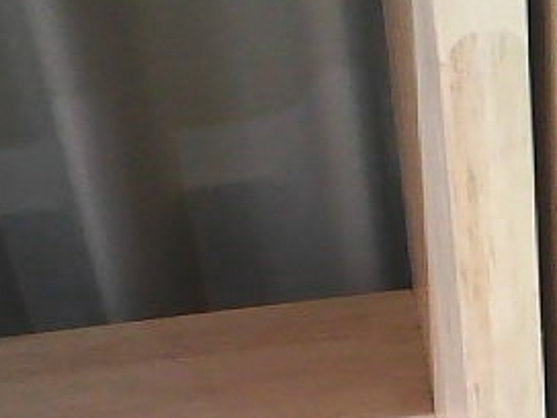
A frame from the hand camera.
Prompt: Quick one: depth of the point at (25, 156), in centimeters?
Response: 60.9 cm from the camera.

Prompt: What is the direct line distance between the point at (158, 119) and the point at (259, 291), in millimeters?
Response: Roughly 121 mm in a straight line.

